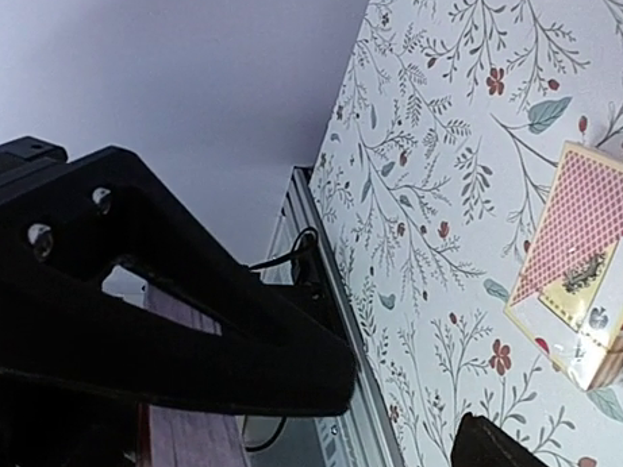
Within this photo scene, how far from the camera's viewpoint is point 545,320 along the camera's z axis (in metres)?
0.191

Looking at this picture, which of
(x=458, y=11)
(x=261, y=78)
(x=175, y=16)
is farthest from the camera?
(x=261, y=78)

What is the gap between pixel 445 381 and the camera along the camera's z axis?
288 mm

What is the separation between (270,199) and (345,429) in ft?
1.186

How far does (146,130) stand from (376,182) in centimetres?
31.7

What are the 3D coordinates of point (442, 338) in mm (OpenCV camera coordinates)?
(88, 70, 297)

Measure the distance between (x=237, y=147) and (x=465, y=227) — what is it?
389 millimetres

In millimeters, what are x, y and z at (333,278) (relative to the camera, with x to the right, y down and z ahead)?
(23, 47, 478)

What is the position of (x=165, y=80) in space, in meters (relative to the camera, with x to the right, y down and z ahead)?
(-0.174, -0.184, 0.512)

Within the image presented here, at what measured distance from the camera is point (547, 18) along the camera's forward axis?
213mm

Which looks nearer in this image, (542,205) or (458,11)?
(542,205)

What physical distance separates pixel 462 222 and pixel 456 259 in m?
0.025

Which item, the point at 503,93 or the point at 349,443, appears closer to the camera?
the point at 503,93

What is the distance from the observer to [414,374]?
323 mm

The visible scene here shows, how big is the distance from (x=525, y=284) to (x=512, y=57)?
0.134 m

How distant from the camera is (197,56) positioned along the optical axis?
0.502m

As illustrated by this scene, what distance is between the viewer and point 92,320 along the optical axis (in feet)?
0.211

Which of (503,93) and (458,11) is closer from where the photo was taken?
(503,93)

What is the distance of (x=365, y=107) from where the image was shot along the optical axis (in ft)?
1.425

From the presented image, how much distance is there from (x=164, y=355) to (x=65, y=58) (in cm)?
52.3

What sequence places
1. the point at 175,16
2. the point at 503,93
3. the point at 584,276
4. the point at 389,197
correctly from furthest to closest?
1. the point at 175,16
2. the point at 389,197
3. the point at 503,93
4. the point at 584,276

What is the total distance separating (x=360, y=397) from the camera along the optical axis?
39.8 centimetres

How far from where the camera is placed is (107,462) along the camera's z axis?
0.297 feet
